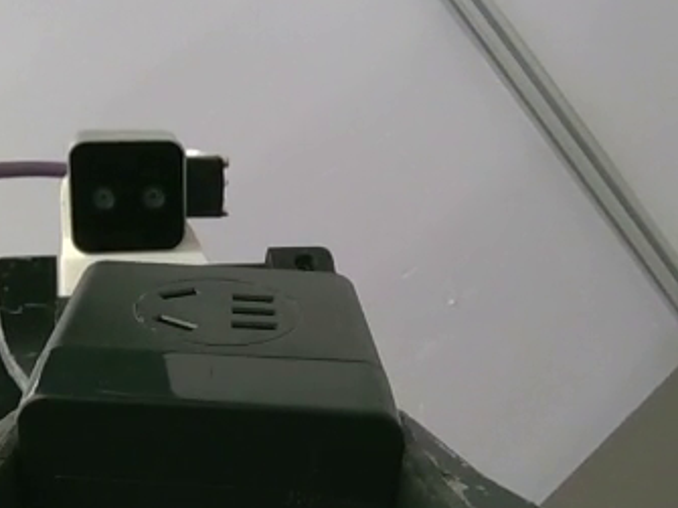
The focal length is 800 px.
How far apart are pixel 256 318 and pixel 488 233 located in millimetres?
779

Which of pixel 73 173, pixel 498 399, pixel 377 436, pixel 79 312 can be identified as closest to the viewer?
pixel 377 436

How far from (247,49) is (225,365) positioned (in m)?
0.749

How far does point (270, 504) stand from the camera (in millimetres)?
119

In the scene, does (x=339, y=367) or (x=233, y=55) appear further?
(x=233, y=55)

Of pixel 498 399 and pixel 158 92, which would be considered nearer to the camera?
pixel 158 92

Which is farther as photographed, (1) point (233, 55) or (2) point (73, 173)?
(1) point (233, 55)

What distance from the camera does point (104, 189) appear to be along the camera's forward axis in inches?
11.13

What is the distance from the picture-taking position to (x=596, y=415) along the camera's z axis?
921 mm

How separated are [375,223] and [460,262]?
10.5cm

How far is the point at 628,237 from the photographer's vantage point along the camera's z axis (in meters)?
0.944

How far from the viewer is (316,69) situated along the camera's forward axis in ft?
2.807

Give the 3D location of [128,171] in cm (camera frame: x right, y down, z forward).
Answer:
(-7.7, -3.0, 28.4)

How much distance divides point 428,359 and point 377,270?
110 mm

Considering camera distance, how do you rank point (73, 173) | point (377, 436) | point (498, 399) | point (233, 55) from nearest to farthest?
1. point (377, 436)
2. point (73, 173)
3. point (233, 55)
4. point (498, 399)

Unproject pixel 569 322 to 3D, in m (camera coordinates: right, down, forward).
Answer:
(0.254, 0.079, 0.922)

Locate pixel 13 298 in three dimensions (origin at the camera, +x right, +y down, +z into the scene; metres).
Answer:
(-0.100, 0.013, 0.232)

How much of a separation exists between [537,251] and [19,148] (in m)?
0.563

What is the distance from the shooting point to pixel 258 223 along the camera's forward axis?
0.821 metres

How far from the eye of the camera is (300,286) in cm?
16.1

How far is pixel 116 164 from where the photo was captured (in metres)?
0.282

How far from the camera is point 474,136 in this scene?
0.905 m

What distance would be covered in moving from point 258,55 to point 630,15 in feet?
1.158
